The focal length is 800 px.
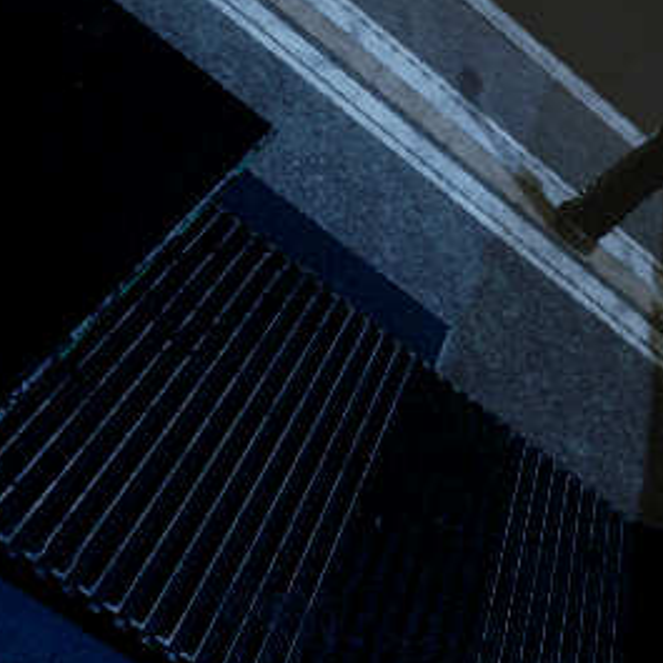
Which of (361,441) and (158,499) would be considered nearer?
(158,499)

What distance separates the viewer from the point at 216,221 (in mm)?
2439

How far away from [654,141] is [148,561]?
8.72 meters

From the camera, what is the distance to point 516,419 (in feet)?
26.5

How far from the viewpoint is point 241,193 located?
2.69m

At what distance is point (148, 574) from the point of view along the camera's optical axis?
1865mm

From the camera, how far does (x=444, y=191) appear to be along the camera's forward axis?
9.43 m

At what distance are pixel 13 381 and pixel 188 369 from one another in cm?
65

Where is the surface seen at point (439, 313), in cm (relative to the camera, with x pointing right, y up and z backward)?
(115, 22, -826)

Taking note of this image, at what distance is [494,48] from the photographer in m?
12.3

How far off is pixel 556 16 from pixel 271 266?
1262cm

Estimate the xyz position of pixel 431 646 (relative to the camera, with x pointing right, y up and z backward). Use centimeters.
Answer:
(27, -75, -211)

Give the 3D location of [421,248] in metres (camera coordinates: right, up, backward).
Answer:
(1.02, 0.93, -8.64)

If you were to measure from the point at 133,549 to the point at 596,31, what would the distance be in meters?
13.5

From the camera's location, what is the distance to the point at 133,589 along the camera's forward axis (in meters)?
1.84

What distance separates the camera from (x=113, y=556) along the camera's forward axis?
1.85 meters

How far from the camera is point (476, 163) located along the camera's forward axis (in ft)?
33.1

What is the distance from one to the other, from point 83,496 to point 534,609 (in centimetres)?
125

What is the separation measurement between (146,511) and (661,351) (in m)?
9.51
